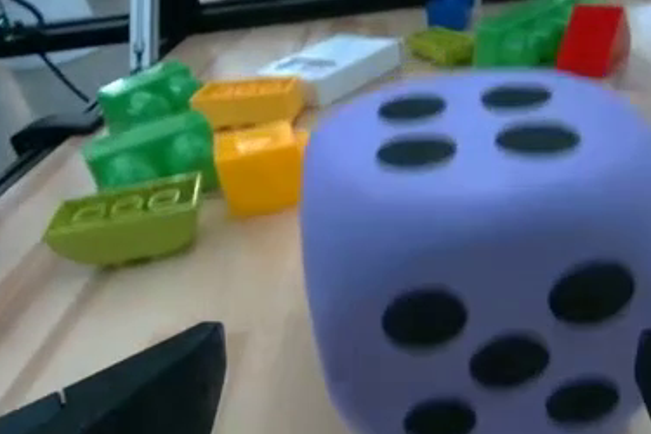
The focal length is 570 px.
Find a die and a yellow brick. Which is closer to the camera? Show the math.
Die: pixel (493, 221), depth: about 10.4 cm
Yellow brick: pixel (259, 153), depth: about 25.3 cm
Depths: 10.4 < 25.3
Closer: die
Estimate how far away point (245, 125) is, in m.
0.36
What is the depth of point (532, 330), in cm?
11.6
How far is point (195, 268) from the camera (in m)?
0.24
